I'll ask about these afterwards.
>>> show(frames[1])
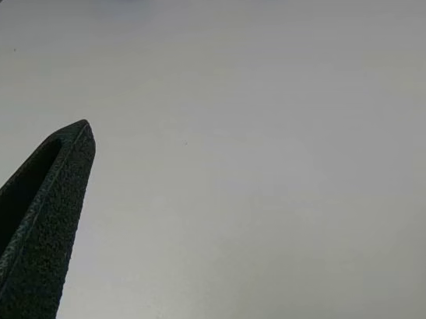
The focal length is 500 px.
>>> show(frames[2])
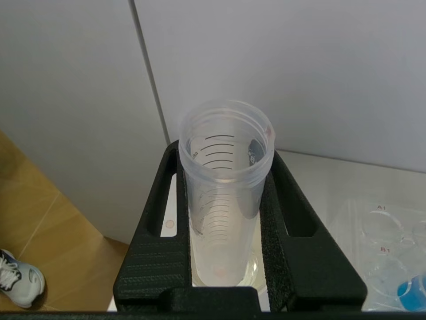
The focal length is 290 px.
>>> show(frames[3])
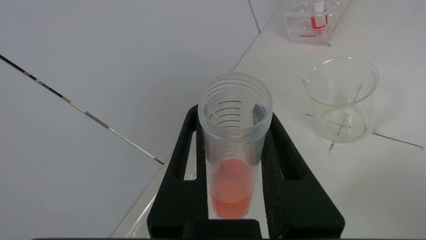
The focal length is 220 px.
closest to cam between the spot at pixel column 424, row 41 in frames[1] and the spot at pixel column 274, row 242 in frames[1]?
spot at pixel column 274, row 242 in frames[1]

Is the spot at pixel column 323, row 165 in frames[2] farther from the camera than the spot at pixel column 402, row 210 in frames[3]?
Yes

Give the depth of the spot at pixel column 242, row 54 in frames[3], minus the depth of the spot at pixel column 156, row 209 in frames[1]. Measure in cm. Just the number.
25.0

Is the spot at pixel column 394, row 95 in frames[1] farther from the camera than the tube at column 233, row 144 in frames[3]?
Yes

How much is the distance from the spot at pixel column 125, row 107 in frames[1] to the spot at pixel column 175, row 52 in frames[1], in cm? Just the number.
8.0

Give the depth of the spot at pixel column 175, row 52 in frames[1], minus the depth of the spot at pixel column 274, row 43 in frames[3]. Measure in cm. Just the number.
-10.2

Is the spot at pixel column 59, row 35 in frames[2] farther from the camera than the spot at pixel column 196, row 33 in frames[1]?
No

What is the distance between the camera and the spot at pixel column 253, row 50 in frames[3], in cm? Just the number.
53.9

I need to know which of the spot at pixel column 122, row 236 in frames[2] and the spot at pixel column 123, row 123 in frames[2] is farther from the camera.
spot at pixel column 122, row 236 in frames[2]

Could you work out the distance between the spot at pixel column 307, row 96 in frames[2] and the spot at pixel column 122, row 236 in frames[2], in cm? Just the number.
95.0

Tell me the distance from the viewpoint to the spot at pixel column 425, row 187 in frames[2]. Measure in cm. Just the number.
34.7

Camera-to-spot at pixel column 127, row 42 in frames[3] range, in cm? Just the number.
34.4

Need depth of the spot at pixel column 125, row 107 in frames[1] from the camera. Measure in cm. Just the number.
36.6

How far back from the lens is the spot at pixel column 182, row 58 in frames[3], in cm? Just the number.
42.5

